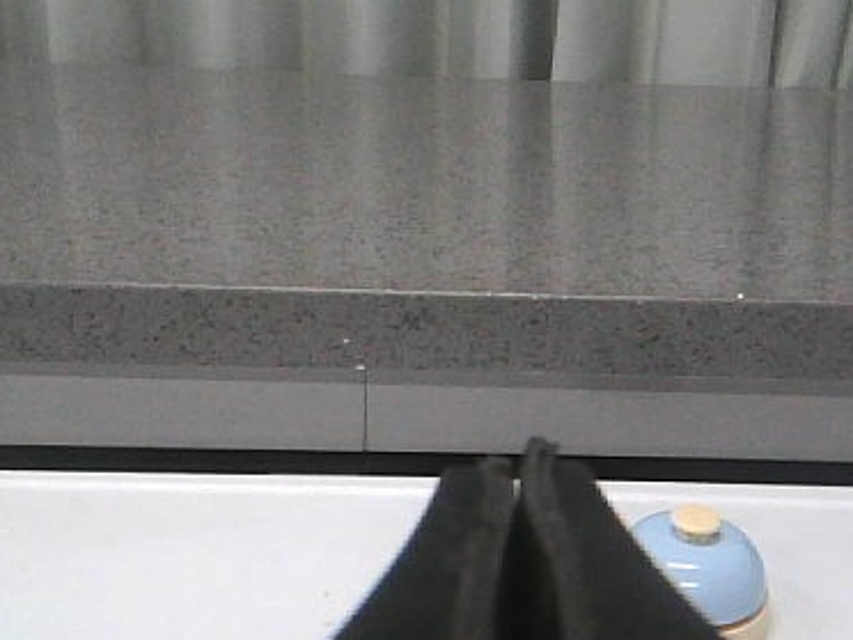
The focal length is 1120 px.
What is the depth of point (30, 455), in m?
0.553
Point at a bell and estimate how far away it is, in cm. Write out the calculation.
Location: (700, 572)
Edges: (664, 511), (766, 620)
Span in pixels = √((766 − 664)² + (620 − 511)²) = 149 px
Physical span ≈ 5.6 cm
Distance = focal length × physical span / span in pixels = 1120 × 5.6 / 149 = 42.1 cm
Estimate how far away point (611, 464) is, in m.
0.558
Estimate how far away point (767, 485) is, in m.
0.556
